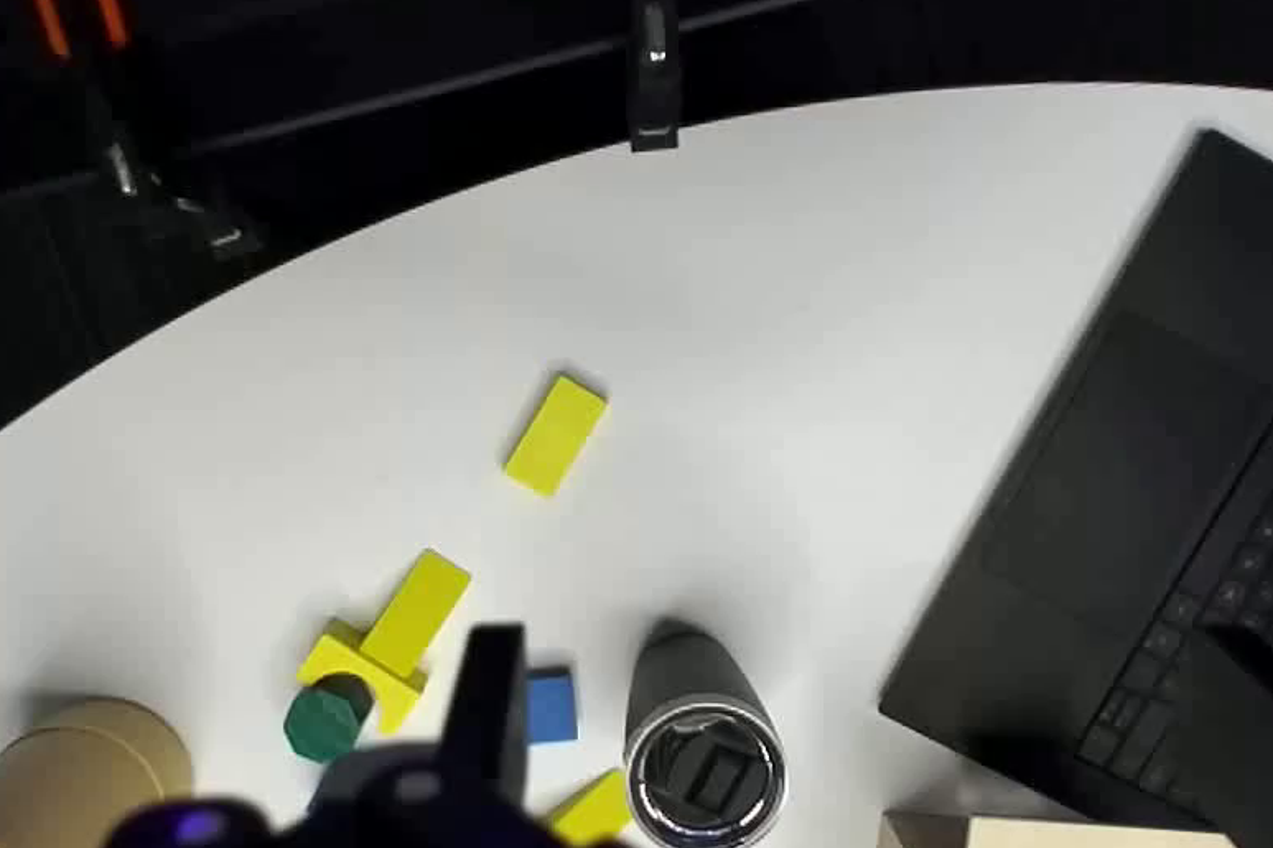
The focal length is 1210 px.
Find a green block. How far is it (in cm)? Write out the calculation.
Position in the image: (325, 722)
Opposite edges: (307, 761), (345, 673)
Size in pixels = sqrt((345 - 307)**2 + (761 - 673)**2) = 96 px
Physical size ~ 4.9 cm
Distance = focal length * physical size / size in pixels = 1210 * 4.9 / 96 = 61.8 cm
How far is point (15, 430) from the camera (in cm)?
62.2
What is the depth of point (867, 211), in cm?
63.0
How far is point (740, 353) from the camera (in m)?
0.642
